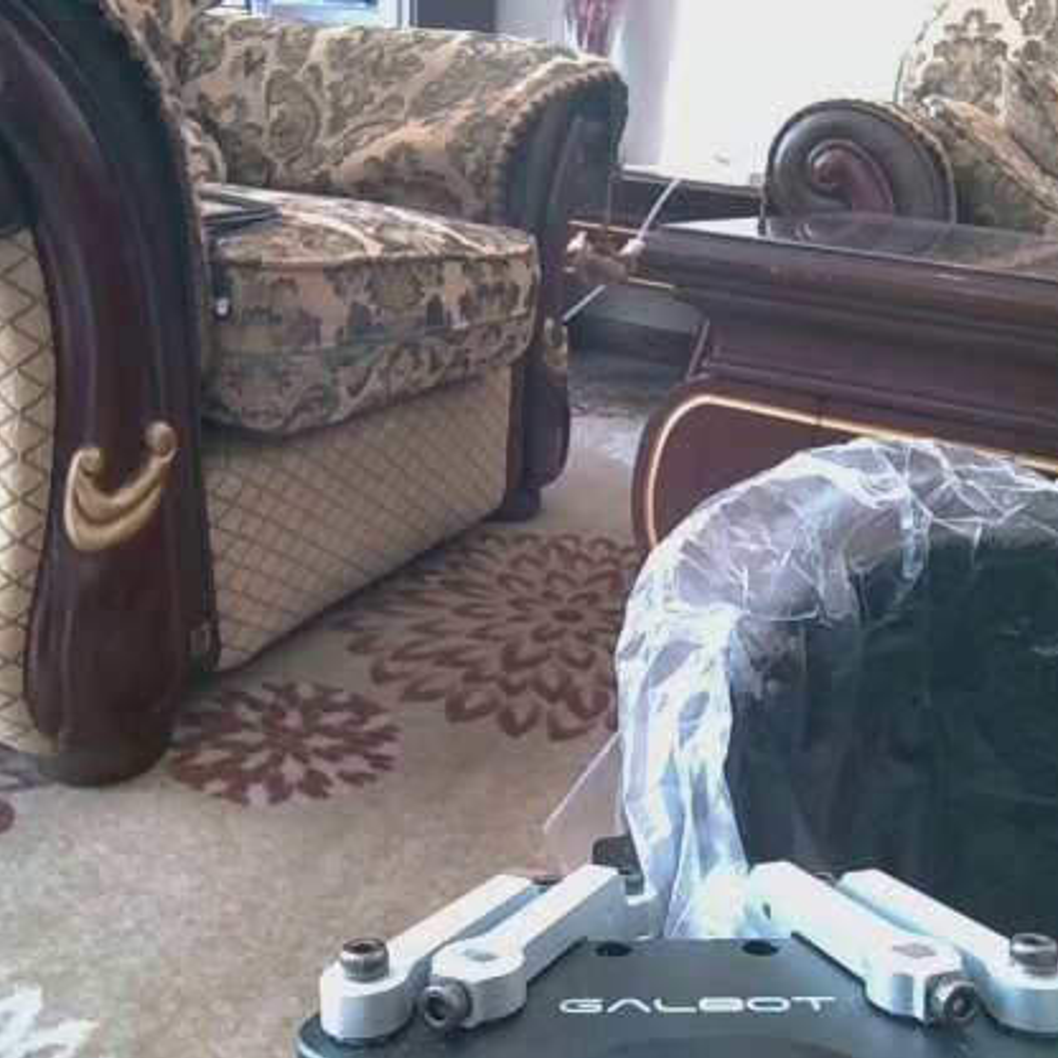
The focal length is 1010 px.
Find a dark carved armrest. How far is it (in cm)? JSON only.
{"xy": [848, 153], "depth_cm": 170.6}
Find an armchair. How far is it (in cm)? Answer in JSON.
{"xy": [146, 431], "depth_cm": 80.8}
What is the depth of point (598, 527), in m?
1.614
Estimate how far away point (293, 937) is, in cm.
76.2
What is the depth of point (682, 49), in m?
2.592
